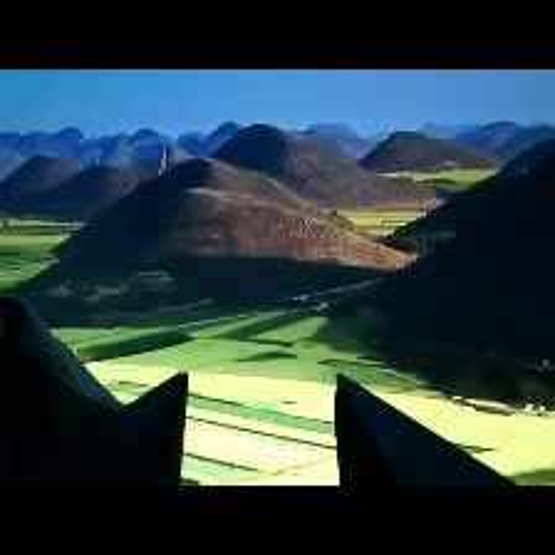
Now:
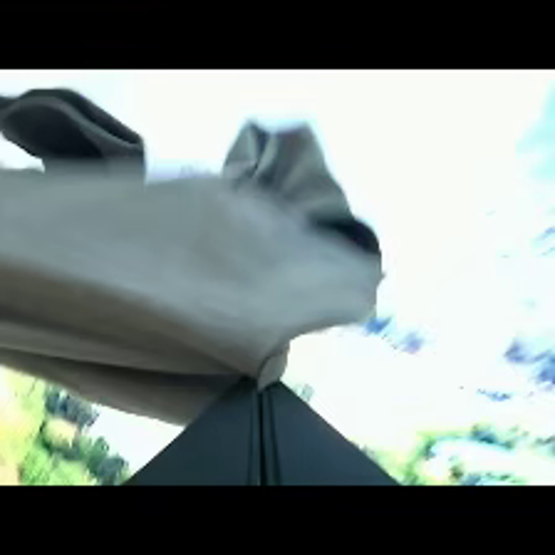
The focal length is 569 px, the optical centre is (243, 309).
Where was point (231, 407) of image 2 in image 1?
on the gripper
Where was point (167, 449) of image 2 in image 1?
on the gripper
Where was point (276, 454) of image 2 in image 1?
on the gripper
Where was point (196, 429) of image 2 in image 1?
on the gripper
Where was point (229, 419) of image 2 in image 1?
on the gripper
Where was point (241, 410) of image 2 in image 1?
on the gripper
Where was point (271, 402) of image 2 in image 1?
on the gripper
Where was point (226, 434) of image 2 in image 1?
on the gripper
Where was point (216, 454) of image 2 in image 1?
on the gripper
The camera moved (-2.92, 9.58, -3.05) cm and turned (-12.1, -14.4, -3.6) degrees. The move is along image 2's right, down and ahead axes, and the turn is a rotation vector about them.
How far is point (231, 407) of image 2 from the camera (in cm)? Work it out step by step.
Match in image 1: it moves with the camera, so can't triangulate
Depth ≈ 13.7 cm
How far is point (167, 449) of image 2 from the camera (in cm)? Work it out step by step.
Match in image 1: it moves with the camera, so can't triangulate
Depth ≈ 11.5 cm
